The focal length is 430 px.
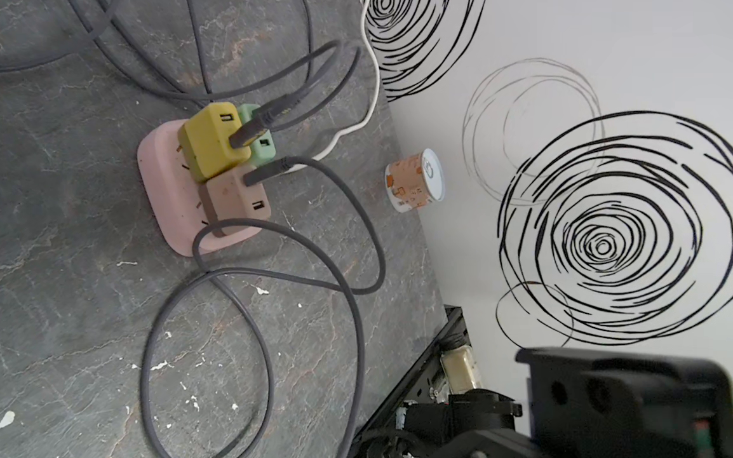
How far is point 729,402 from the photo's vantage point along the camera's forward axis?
0.364ft

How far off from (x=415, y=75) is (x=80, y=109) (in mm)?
589

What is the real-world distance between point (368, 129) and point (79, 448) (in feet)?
1.748

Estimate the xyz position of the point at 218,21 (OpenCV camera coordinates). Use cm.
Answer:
(-15.0, -19.3, 43.0)

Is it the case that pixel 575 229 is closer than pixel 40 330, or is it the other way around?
pixel 40 330

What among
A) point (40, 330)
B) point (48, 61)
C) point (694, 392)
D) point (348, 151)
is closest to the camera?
point (694, 392)

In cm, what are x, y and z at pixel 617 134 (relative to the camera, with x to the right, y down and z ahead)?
(34.2, -11.7, 67.3)

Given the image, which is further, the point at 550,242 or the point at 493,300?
the point at 493,300

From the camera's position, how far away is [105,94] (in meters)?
0.303

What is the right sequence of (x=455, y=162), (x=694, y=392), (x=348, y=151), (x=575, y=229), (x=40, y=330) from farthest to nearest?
(x=455, y=162) > (x=575, y=229) > (x=348, y=151) > (x=40, y=330) > (x=694, y=392)

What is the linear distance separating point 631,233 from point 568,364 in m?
0.642

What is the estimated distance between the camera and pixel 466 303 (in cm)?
81.1

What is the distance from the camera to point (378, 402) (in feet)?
1.712

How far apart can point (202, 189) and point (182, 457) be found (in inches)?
7.43

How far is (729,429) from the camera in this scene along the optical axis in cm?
10.9

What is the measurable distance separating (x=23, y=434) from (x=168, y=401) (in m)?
0.094

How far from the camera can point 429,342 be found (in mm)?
684

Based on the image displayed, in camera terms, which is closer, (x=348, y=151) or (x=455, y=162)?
(x=348, y=151)

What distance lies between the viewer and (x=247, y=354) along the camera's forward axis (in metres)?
0.360

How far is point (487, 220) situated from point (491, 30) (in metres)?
0.273

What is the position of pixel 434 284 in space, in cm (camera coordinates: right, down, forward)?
(11.1, 9.3, 74.9)

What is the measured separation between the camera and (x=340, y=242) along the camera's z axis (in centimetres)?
52.7

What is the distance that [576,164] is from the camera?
700 mm
